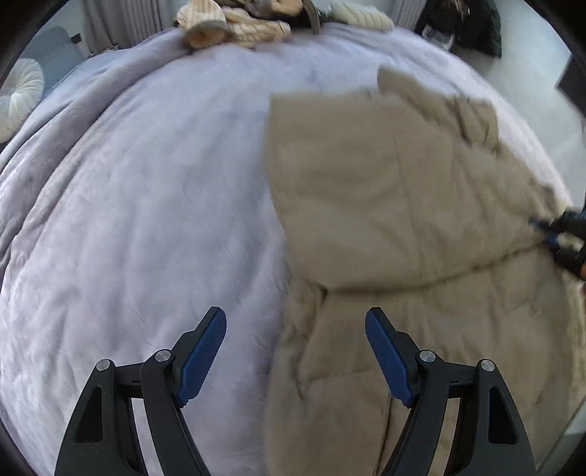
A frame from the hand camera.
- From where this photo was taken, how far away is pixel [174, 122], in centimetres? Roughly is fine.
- around 24 centimetres
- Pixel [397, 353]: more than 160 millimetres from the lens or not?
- no
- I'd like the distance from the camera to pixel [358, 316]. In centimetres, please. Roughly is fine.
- around 12 centimetres
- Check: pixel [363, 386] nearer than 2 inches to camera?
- no
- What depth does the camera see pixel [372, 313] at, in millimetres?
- around 100 millimetres
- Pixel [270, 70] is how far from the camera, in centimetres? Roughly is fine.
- around 30 centimetres
